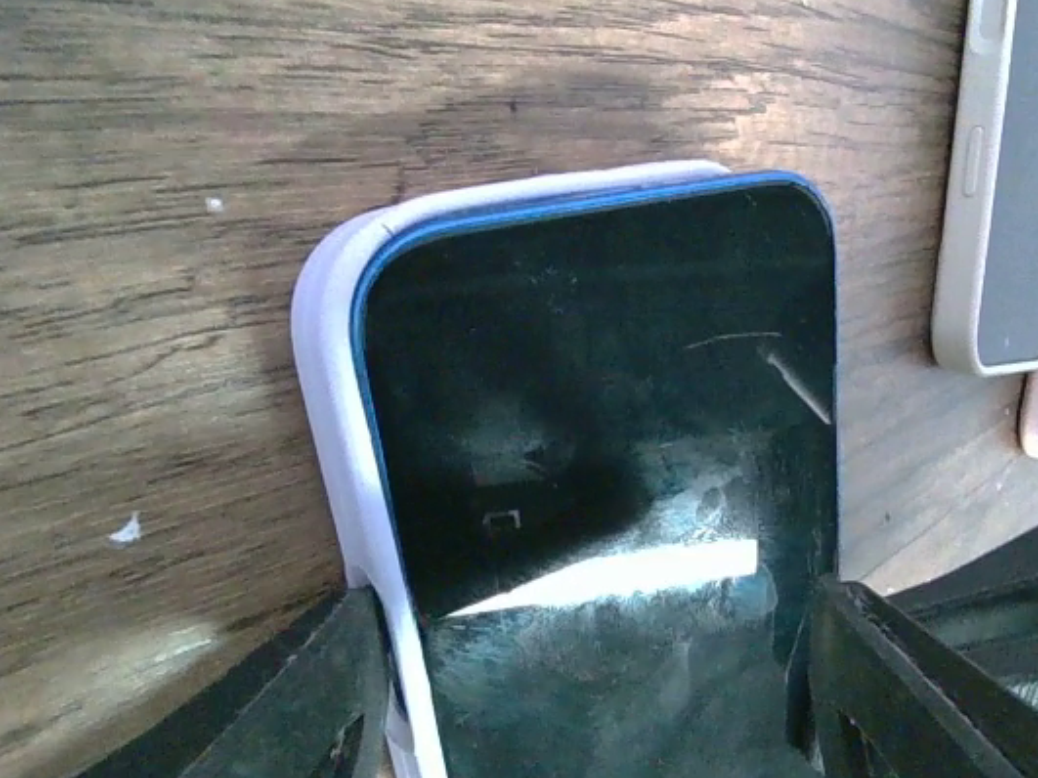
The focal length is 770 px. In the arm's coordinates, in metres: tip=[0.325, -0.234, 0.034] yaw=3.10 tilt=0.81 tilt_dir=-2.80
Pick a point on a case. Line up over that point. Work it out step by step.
Case: pixel (339, 423)
Going straight down, the gripper lands at: (571, 617)
Error right in the image ≈ -0.026 m
Error up in the image ≈ 0.029 m
Image right, in the arm's axes = (cos(yaw), sin(yaw)) = (cos(3.10), sin(3.10)) = (-0.999, 0.042)
Image up, in the arm's axes = (-sin(yaw), cos(yaw)) = (-0.042, -0.999)
Move = error right × image right + error up × image up = -0.026 × (-0.999, 0.042) + 0.029 × (-0.042, -0.999) = (0.025, -0.030) m
Target = tip + move = (0.325, -0.234) + (0.025, -0.030) = (0.350, -0.264) m
Length of the move = √(0.025² + (-0.030)²) = 0.039 m
Lined up already (within 0.02 m)? 0.039 ≥ 0.02, so no
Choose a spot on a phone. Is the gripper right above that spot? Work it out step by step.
Phone: pixel (606, 444)
Going straight down, the gripper lands at: (571, 617)
Error right in the image ≈ 0.005 m
Error up in the image ≈ 0.022 m
Image right, in the arm's axes = (cos(yaw), sin(yaw)) = (cos(3.10), sin(3.10)) = (-0.999, 0.042)
Image up, in the arm's axes = (-sin(yaw), cos(yaw)) = (-0.042, -0.999)
Move = error right × image right + error up × image up = 0.005 × (-0.999, 0.042) + 0.022 × (-0.042, -0.999) = (-0.006, -0.022) m
Target = tip + move = (0.325, -0.234) + (-0.006, -0.022) = (0.319, -0.256) m
Length of the move = √((-0.006)² + (-0.022)²) = 0.023 m
Lined up (within 0.02 m)? 0.023 ≥ 0.02, so no
